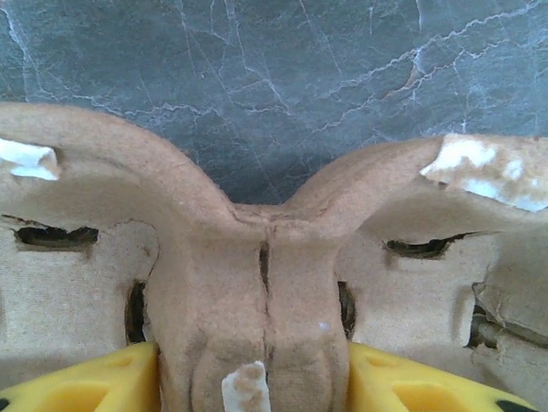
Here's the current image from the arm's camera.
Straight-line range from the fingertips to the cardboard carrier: 50 millimeters.
